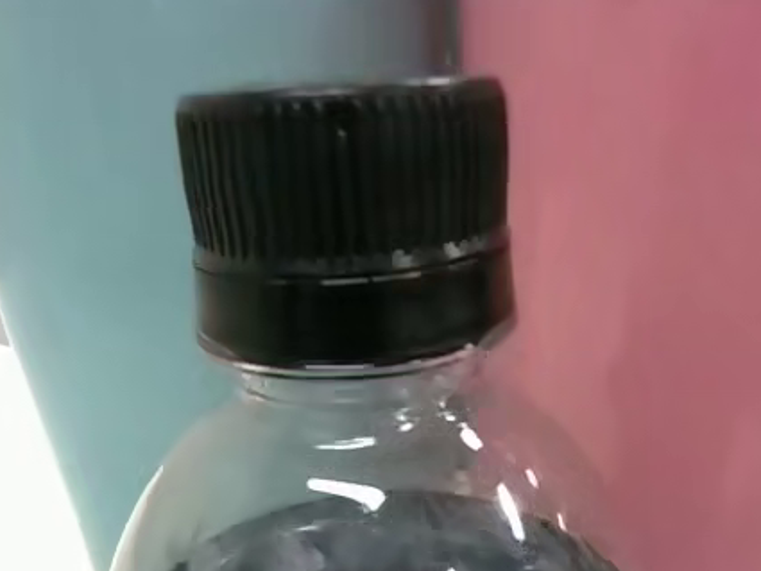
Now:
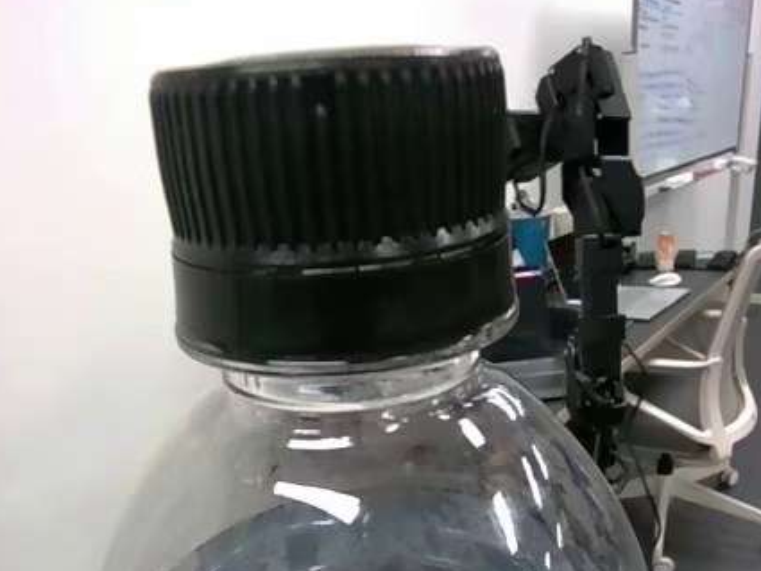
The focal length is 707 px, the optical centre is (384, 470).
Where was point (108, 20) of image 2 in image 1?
out of view
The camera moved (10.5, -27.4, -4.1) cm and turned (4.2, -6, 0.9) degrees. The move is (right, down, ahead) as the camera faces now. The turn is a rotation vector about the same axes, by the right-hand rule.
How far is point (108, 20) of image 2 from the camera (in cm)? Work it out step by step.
Same point in image 1: out of view, so can't triangulate
Estimated depth ≈ 133.6 cm
